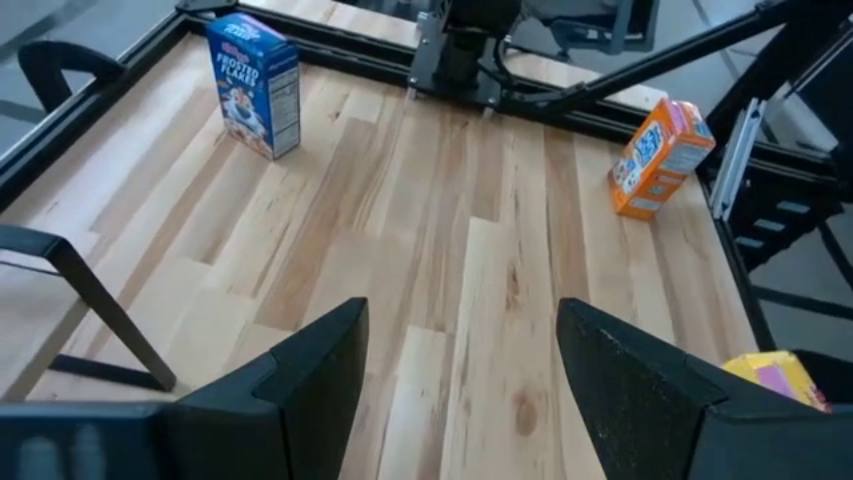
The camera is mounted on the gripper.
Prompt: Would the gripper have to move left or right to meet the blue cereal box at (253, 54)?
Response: Left.

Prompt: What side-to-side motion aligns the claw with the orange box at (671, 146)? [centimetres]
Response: Right by 23.7 centimetres.

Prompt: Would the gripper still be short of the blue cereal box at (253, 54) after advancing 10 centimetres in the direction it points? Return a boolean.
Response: True

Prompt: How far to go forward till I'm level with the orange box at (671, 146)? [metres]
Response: ~0.352 metres.

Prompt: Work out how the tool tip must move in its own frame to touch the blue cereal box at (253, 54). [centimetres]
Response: Left by 16.5 centimetres, up by 8.3 centimetres, forward by 31.3 centimetres.

